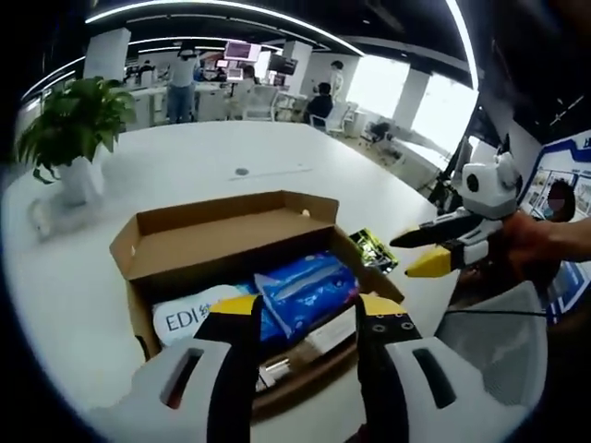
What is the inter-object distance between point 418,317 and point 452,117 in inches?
196.11

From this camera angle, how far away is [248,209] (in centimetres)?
36.6

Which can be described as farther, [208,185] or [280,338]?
[208,185]

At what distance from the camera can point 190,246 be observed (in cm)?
22.5

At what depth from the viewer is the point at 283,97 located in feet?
11.616

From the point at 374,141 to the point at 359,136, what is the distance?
424mm

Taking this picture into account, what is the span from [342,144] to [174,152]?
84.3 cm

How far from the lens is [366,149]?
399.5cm

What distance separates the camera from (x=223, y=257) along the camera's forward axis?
20.4 centimetres

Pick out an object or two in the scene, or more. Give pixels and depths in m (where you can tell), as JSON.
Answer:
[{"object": "open brown shoe box", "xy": [222, 217], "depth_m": 0.336}, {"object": "soft blue-and-white package", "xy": [305, 291], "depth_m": 0.231}, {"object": "potted plant", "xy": [74, 120]}, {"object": "table", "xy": [277, 158], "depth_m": 0.656}, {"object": "green-and-black foil packet", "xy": [374, 249], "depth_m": 0.406}]

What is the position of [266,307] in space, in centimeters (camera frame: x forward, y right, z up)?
(20.8, -4.4, -10.9)

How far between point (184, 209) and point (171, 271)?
15.5 cm

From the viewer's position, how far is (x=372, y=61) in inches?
160.50

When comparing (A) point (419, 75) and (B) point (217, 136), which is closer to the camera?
(B) point (217, 136)

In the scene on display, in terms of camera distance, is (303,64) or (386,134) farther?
(303,64)

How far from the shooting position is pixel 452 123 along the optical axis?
3.192 metres

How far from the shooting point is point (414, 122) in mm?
3900

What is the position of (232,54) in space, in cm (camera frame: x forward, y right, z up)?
(219.1, -114.4, 254.4)
